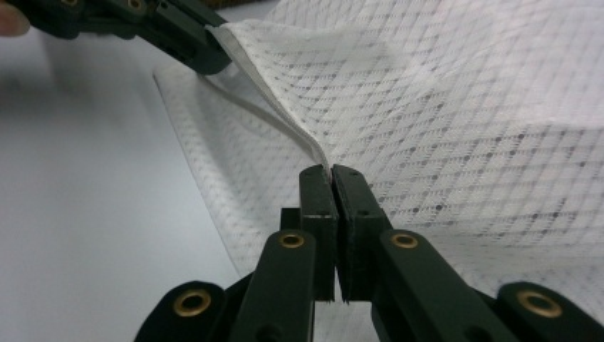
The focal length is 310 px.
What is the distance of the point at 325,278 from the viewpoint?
0.077 metres

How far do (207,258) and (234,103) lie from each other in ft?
0.306

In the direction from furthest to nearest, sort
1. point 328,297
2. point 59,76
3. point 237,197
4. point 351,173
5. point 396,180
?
1. point 59,76
2. point 237,197
3. point 396,180
4. point 351,173
5. point 328,297

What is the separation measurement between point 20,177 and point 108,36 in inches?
4.76

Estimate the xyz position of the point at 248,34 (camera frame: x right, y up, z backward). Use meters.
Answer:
(-0.025, 0.065, -0.149)

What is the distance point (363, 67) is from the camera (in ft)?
0.548

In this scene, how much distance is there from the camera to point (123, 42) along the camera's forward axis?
219 millimetres

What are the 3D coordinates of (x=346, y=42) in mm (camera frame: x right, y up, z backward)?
(25, 69, -166)

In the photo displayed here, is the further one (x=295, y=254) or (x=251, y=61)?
(x=251, y=61)

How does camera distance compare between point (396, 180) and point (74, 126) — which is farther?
point (74, 126)

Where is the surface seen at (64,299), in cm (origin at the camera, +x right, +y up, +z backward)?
(-10.0, -5.5, -13.0)

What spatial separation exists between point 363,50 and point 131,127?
14.0 centimetres

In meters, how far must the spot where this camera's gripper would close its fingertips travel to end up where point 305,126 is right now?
0.044

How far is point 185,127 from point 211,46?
0.056 metres

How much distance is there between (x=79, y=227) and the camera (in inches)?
5.77

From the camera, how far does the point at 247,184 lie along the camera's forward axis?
0.555ft

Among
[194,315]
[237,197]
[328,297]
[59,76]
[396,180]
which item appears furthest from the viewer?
[59,76]

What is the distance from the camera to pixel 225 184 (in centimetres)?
16.9

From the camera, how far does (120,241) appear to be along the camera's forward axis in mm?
145

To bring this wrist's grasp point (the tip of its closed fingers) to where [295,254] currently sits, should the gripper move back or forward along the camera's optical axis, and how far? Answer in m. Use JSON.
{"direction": "back", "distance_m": 0.048}

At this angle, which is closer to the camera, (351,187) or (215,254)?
(351,187)

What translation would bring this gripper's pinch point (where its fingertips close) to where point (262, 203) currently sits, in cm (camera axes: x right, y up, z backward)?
(-2.9, -1.1, -5.1)

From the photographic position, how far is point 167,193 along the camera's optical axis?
0.161 metres

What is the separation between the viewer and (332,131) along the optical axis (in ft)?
0.505

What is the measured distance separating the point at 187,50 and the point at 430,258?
0.140 meters

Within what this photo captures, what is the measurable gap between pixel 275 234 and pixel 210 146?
0.122 meters

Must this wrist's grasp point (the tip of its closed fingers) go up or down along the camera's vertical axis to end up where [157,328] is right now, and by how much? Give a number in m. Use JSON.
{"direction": "down", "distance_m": 0.018}
